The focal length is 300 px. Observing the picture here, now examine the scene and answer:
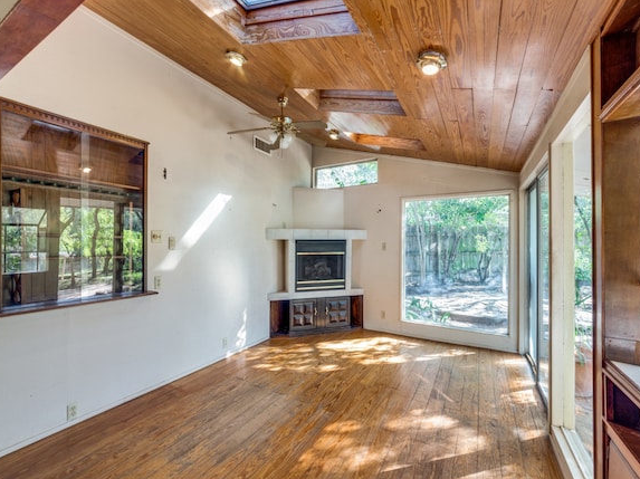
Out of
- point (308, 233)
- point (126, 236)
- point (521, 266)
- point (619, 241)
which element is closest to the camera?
point (619, 241)

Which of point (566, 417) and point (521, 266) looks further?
point (521, 266)

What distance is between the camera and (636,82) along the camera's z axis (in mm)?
965

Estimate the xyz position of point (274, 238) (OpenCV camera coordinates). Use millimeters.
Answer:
(-695, -9, 4617)

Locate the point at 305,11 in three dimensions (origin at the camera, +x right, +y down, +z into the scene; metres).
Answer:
(-0.09, -1.43, 1.93)

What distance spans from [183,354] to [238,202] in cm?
194

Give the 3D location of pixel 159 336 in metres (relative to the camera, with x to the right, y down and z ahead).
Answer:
(-1.60, 0.97, 2.99)

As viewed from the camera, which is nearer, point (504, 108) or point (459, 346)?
point (504, 108)

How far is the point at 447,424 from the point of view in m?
2.33

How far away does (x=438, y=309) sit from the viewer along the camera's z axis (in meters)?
4.46

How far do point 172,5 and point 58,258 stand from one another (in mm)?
2025

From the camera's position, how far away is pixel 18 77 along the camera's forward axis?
209cm

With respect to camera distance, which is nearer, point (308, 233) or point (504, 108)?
point (504, 108)

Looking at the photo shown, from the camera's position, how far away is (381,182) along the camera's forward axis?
490 centimetres

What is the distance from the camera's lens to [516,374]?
3.20 m

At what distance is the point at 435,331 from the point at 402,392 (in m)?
1.80

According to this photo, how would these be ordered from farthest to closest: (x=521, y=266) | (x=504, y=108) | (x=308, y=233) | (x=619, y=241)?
(x=308, y=233), (x=521, y=266), (x=504, y=108), (x=619, y=241)

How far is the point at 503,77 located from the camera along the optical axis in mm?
1709

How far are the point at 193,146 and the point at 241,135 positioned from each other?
862 mm

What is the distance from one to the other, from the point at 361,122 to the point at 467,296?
9.42 feet

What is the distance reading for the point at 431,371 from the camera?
3298 mm

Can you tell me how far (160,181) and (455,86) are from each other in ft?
8.93

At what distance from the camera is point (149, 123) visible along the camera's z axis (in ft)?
9.65
